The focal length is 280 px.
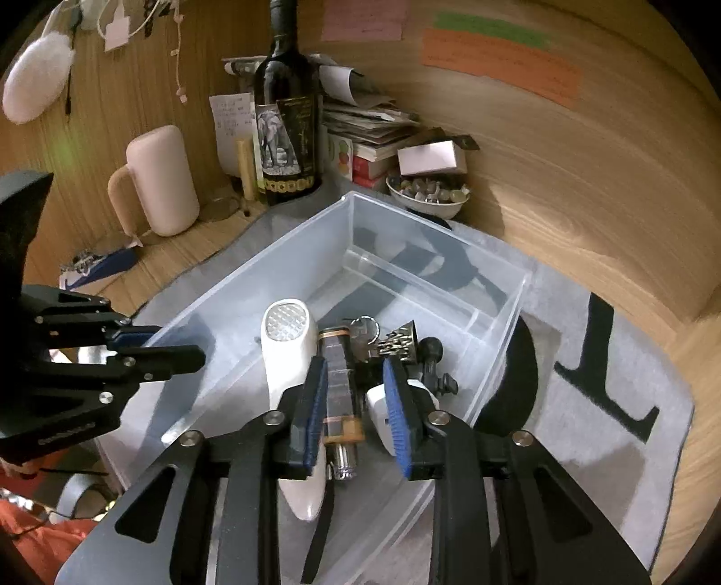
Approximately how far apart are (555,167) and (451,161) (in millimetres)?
141

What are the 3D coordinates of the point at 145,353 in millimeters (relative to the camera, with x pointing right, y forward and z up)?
(-109, 114, -29)

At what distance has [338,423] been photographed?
0.148m

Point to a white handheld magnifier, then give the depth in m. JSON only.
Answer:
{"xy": [286, 342], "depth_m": 0.174}

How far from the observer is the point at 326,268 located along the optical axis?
0.831ft

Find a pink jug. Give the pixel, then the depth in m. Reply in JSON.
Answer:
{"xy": [158, 180], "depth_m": 0.268}

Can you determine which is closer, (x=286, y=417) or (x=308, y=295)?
(x=286, y=417)

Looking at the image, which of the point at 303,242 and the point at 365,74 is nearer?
the point at 303,242

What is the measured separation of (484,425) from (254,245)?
11.40 inches

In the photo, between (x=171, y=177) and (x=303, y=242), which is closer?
(x=303, y=242)

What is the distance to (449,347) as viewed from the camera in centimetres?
21.9

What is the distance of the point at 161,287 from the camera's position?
26.8cm

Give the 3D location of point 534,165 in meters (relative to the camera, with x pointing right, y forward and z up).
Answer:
(0.229, 0.266, 0.169)

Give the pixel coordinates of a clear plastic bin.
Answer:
(316, 252)

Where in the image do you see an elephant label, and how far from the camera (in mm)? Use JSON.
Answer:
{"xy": [289, 135], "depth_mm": 255}

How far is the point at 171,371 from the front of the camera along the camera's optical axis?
125mm

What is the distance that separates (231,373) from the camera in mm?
197

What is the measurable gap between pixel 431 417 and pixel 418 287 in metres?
0.180

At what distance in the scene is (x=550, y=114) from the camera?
211 millimetres

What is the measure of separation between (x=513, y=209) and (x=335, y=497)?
38.4 cm

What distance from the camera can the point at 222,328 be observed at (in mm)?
177
